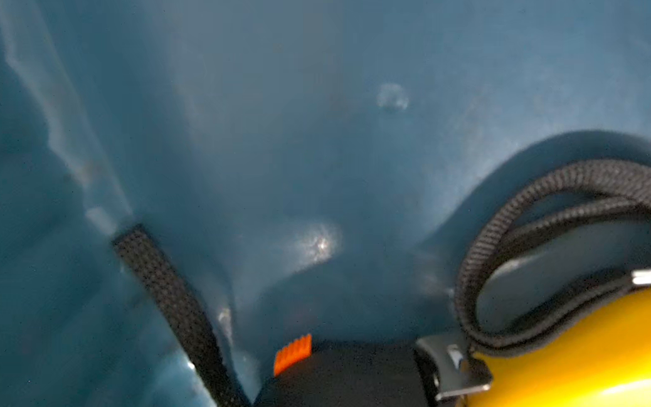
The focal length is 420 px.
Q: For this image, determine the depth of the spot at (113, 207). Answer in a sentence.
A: It's 9.7 cm away.
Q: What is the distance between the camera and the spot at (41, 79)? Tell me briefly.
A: 8.4 cm or so.
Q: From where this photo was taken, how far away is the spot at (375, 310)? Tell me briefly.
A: Depth: 10.5 cm.
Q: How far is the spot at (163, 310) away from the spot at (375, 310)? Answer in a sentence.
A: My estimate is 5.1 cm.
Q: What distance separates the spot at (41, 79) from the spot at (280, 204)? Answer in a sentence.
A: My estimate is 5.2 cm.
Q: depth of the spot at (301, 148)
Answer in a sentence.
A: It's roughly 8.9 cm from the lens.
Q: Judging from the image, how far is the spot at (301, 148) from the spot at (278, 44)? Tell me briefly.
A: ~2.0 cm
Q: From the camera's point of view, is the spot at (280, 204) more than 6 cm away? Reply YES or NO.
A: YES
